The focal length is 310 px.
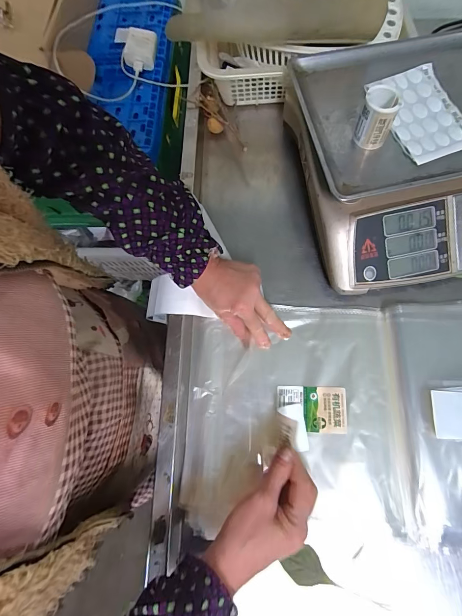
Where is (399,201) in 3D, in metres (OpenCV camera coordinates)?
(0.228, -0.144, 0.383)

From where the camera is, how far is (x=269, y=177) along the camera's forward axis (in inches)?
20.23

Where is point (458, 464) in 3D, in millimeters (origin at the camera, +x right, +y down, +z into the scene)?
(281, 189, 369)

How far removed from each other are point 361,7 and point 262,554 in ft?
2.089

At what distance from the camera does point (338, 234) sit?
0.398 meters

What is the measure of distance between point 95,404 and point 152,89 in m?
0.483

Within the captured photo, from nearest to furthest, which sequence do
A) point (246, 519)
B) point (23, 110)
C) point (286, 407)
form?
1. point (23, 110)
2. point (246, 519)
3. point (286, 407)

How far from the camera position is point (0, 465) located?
196 mm

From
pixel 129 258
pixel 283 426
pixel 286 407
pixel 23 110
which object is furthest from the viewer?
pixel 129 258

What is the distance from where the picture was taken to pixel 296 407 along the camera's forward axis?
415 millimetres

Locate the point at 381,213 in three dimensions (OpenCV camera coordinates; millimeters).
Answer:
(204, -128, 387)

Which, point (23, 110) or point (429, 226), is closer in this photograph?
point (23, 110)

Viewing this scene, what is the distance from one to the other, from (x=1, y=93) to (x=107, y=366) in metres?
0.265

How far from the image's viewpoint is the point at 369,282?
41.2 centimetres

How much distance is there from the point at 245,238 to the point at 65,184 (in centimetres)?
26.5

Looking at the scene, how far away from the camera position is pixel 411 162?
0.363 meters

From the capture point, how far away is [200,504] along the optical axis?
39.9 cm

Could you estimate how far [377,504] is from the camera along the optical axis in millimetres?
377

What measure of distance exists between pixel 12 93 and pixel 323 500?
0.500 meters

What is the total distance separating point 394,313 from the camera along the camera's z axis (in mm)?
410

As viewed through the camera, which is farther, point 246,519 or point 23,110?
point 246,519

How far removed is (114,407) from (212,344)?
0.446 feet

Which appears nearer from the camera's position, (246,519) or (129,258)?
(246,519)
